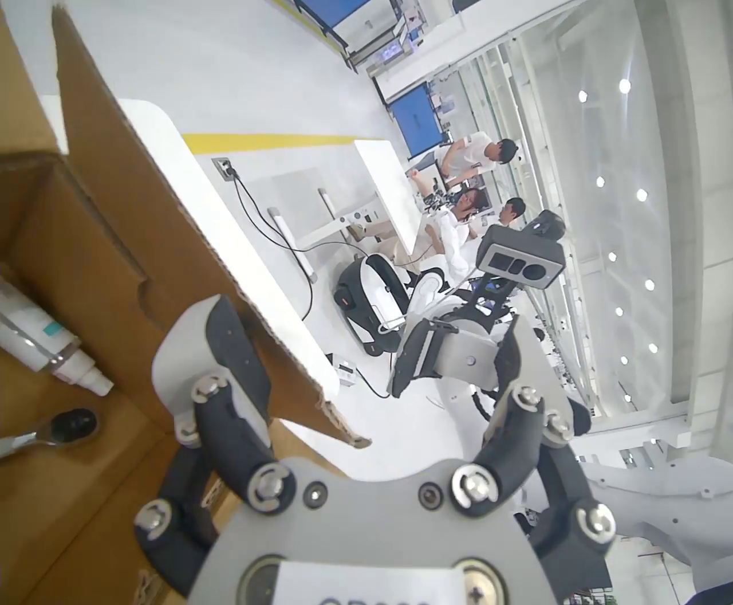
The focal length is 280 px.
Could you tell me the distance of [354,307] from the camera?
71.70 inches

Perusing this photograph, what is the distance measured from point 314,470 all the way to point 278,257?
165.3 cm

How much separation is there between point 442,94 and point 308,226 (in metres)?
5.903

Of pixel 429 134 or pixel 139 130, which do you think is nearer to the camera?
pixel 139 130

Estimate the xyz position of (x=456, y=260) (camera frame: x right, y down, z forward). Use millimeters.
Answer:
(491, -244, 1601)

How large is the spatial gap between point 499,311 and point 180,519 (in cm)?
29.4

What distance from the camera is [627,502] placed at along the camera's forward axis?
1.073ft

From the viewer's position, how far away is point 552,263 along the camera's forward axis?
223mm

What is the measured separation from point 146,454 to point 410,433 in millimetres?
2075

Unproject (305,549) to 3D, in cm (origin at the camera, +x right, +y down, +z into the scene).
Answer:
(-1.3, 4.7, 5.0)

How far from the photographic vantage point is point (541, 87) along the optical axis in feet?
17.268

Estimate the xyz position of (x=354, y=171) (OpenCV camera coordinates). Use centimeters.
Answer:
(-21.6, -156.7, 322.4)

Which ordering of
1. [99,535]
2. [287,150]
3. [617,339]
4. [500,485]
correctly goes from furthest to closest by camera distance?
[617,339] > [287,150] > [99,535] > [500,485]

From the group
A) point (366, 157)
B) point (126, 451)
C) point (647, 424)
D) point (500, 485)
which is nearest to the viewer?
point (500, 485)

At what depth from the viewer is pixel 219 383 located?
0.248ft

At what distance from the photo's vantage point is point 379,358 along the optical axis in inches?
84.22

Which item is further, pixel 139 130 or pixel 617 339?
pixel 617 339

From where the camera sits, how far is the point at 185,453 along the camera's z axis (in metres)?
0.076

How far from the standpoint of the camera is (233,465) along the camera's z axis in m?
0.063

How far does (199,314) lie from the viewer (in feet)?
0.294

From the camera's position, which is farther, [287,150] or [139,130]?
[287,150]

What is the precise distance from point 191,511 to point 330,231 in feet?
5.144

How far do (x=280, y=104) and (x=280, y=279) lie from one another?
1.745m
